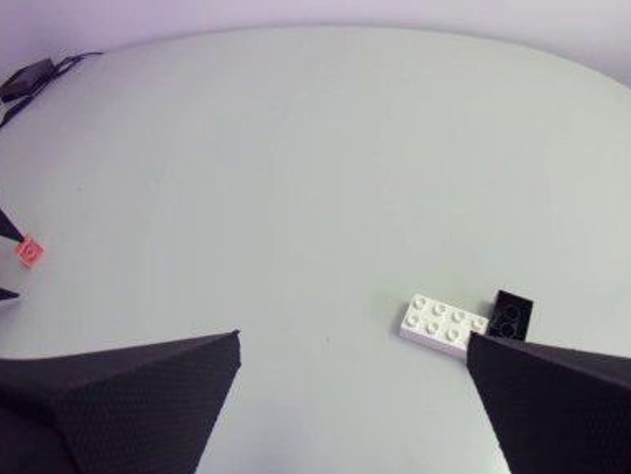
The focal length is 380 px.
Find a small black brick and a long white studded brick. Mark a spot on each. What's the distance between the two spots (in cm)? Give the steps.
Small black brick: at (511, 313), depth ≈ 27.2 cm
Long white studded brick: at (442, 321), depth ≈ 27.3 cm
Offset in the image plane ≈ 5.6 cm
Depth offset = 27.3 − 27.2 = 0.1 cm
Straight-line distance = √(offset in the image plane² + depth offset²) = √(5.6² + 0.1²) = 5.6 cm
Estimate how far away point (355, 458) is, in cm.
23.5
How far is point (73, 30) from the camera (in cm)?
68.2
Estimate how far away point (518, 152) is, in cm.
40.8
